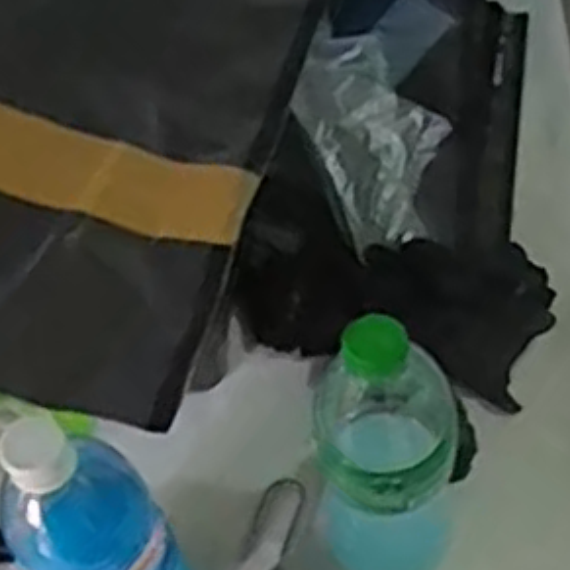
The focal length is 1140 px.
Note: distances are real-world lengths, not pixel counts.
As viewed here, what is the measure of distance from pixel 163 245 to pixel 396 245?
0.295 metres

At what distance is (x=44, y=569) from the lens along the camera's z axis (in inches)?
23.94

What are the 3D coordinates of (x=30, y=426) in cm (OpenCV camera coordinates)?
(-11.7, 6.6, 53.5)

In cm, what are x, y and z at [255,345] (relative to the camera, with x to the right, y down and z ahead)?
(-2.1, 4.5, 84.6)

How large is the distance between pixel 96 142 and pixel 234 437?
0.892 feet

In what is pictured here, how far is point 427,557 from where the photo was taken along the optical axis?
2.428 ft

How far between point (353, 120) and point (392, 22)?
4.76 inches

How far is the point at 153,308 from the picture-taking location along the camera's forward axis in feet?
1.861

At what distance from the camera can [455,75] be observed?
0.937 m

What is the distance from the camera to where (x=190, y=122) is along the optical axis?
625 mm

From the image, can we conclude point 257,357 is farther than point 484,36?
No

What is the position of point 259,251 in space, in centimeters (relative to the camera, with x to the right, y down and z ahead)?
(-1.8, -2.4, 87.0)

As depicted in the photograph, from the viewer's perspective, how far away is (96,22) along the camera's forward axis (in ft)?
2.120

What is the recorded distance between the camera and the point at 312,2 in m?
0.672

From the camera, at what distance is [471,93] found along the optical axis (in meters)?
0.935

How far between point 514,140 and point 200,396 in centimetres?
32.6

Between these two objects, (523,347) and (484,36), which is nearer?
(523,347)

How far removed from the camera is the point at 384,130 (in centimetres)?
87.5

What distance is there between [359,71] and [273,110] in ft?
0.846

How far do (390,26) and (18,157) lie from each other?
1.402 ft
